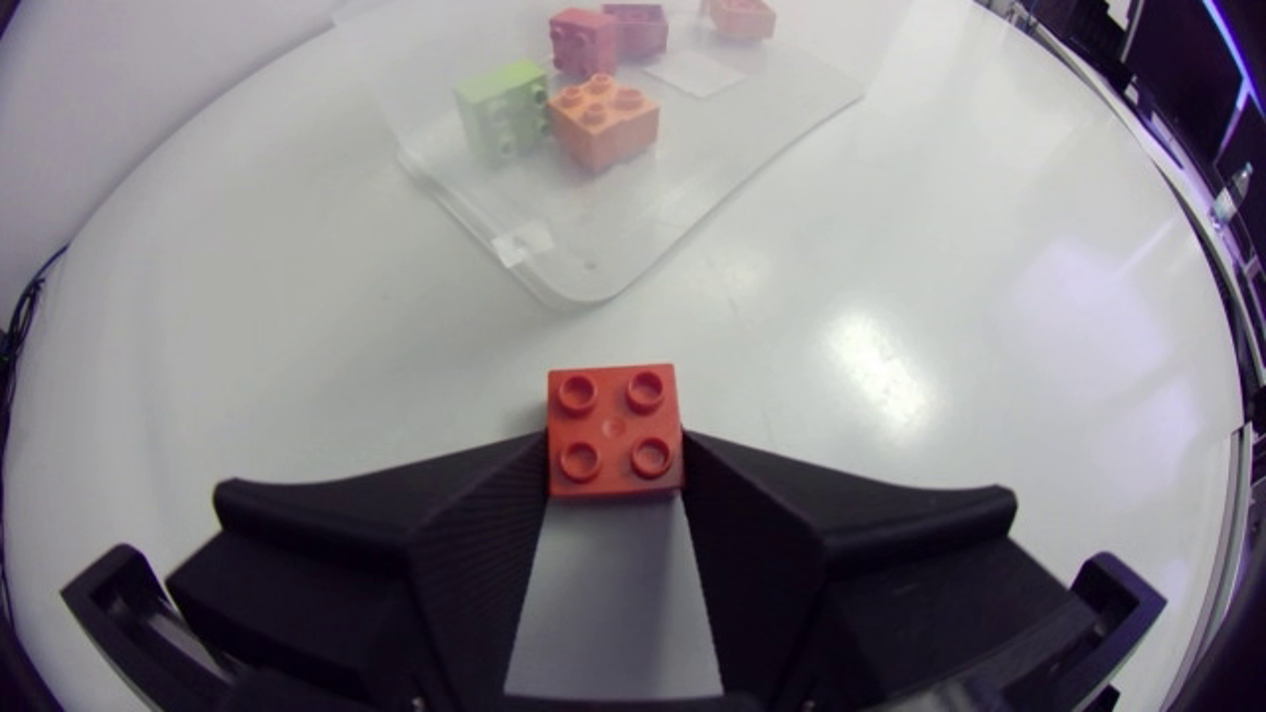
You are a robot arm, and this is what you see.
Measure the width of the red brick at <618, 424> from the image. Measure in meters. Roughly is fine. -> Maybe 0.03 meters.
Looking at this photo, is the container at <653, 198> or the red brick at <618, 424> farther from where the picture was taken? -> That would be the container.
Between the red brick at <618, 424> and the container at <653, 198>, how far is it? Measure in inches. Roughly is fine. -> My estimate is 4 inches.
